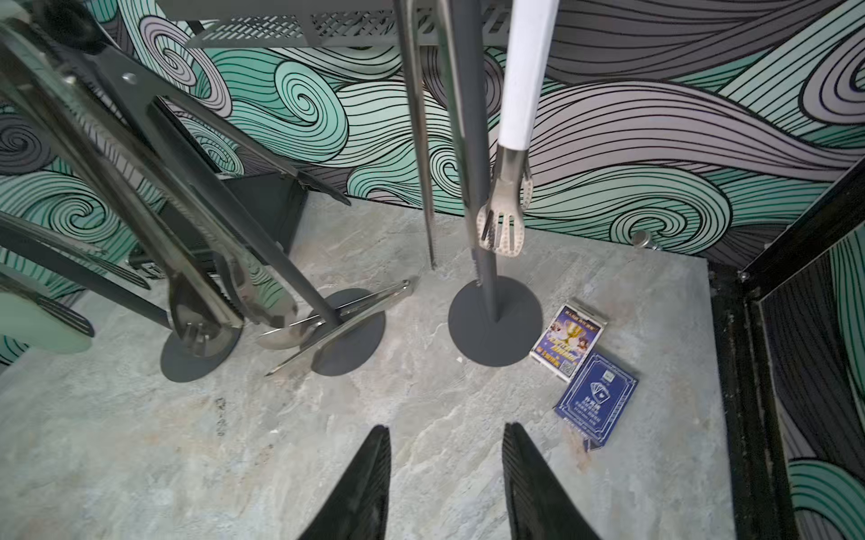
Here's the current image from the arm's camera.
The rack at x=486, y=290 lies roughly 30.4 cm from the fingertips.
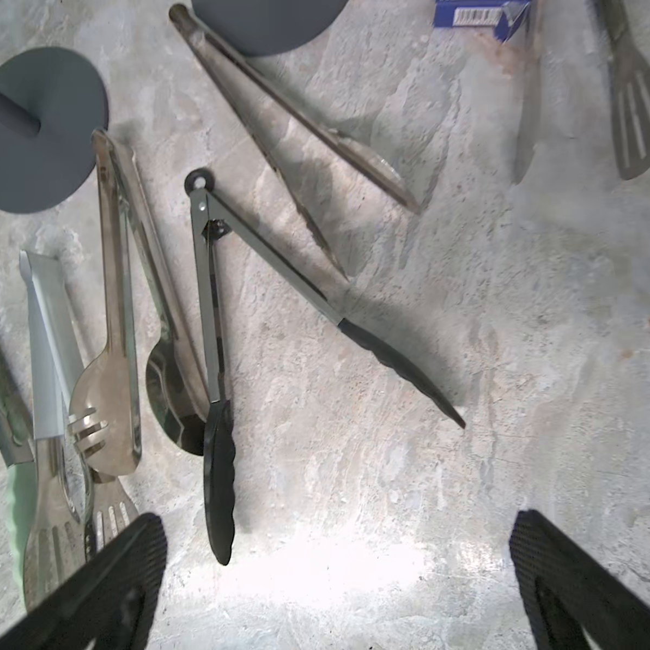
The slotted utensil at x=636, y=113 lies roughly 30.6 cm from the fingertips.
